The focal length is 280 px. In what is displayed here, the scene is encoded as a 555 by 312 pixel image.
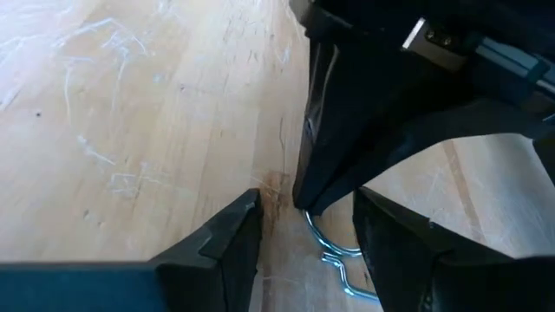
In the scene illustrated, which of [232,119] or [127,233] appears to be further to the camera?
[232,119]

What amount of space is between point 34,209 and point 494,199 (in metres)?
0.222

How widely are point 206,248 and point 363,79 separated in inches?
2.18

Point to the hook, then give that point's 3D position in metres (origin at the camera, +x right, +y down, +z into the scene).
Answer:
(325,247), at (0.019, 0.036, 0.107)

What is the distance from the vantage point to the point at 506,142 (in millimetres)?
217

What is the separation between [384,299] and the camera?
0.080m

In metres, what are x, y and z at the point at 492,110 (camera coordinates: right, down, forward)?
(0.055, -0.011, 0.071)

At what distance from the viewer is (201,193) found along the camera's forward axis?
0.323ft

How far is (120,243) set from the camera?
0.081 m

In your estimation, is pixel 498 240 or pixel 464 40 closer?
pixel 464 40

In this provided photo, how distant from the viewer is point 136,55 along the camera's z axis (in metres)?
0.117

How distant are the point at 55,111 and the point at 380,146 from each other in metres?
0.106

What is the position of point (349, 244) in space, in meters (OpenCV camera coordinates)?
(0.029, 0.036, 0.112)

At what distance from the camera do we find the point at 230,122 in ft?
0.391

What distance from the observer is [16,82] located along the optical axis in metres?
0.093

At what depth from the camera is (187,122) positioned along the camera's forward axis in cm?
11.1

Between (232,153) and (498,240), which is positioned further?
(498,240)

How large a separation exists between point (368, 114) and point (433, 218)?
0.093 meters
